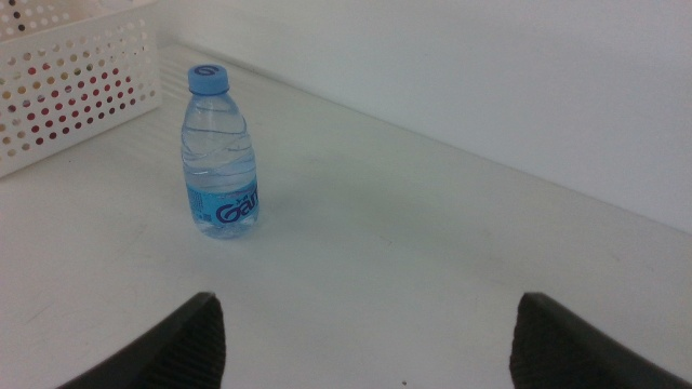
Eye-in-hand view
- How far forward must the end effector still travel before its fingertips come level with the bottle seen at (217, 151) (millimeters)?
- 306 mm along the approach axis.
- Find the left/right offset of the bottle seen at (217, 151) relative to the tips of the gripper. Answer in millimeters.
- 118 mm to the left, roughly.
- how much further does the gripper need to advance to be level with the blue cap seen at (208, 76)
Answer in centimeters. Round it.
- It's 30 cm.
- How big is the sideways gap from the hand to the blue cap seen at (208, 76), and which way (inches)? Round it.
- 5 in to the left or so.
